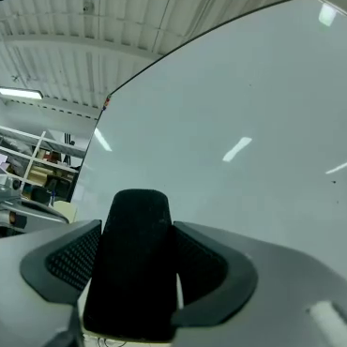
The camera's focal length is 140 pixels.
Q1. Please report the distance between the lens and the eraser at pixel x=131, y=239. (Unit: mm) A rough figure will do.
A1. 104 mm

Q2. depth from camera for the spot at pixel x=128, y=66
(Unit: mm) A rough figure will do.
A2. 1701 mm

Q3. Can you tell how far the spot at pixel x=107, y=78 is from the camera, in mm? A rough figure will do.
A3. 1895 mm

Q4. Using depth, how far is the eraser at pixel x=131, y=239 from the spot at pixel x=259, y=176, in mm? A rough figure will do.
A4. 228 mm

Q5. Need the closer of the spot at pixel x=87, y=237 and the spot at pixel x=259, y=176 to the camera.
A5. The spot at pixel x=87, y=237

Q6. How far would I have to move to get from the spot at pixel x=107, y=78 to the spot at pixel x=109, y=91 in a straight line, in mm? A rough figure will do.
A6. 327 mm

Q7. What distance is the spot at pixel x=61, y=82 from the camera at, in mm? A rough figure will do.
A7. 1803 mm

